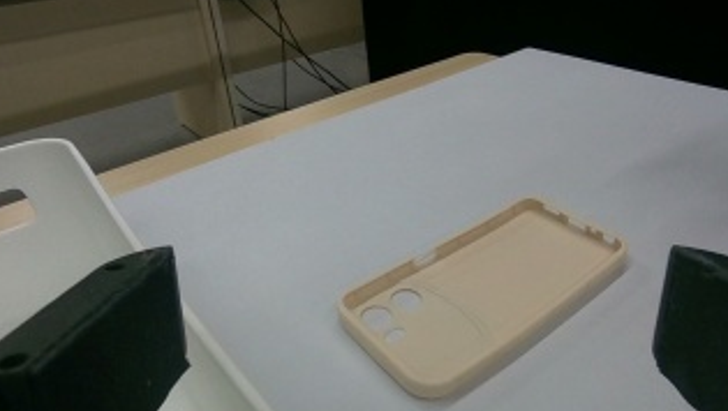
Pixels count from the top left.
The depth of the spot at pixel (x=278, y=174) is 42 cm.
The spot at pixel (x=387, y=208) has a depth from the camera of 36 cm.
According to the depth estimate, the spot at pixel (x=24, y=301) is 28 cm from the camera.
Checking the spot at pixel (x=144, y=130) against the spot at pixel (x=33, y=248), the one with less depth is the spot at pixel (x=33, y=248).
